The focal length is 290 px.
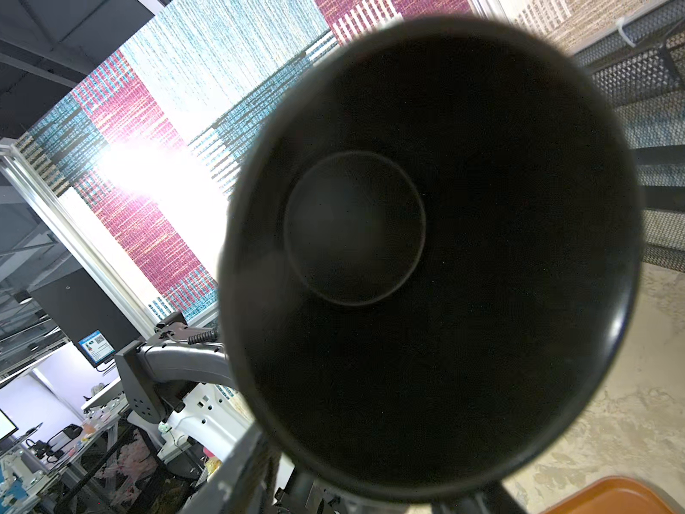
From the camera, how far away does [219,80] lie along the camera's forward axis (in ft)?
2.08

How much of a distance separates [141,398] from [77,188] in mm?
536

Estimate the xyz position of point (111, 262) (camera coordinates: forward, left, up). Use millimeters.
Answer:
(721, 557, -12)

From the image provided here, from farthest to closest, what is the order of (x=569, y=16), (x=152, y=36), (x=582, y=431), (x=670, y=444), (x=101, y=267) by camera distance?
(x=101, y=267) > (x=152, y=36) > (x=569, y=16) > (x=582, y=431) > (x=670, y=444)

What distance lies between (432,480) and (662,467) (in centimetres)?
45.2

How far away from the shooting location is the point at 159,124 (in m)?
0.65

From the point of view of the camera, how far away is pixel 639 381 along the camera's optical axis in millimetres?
389

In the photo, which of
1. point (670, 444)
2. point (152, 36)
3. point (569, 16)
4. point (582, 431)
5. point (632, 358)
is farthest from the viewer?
point (152, 36)

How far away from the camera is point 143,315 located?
0.74 metres

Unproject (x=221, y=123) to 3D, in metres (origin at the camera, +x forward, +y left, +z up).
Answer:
(0.654, 0.270, 0.280)

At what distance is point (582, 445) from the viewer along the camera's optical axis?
37.4 cm

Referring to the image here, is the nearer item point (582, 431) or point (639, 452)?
point (639, 452)

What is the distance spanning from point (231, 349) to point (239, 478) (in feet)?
0.10

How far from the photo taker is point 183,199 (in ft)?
2.26

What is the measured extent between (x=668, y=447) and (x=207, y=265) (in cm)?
83.4

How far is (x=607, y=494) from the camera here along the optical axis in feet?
1.05

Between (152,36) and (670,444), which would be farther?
(152,36)

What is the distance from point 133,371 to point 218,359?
0.15 meters

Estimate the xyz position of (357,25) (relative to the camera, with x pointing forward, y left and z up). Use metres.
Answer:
(0.611, -0.034, 0.463)

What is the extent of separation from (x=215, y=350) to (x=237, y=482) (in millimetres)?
315

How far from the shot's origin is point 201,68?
629 mm

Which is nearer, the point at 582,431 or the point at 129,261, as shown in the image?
the point at 582,431

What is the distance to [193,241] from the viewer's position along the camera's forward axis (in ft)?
2.33
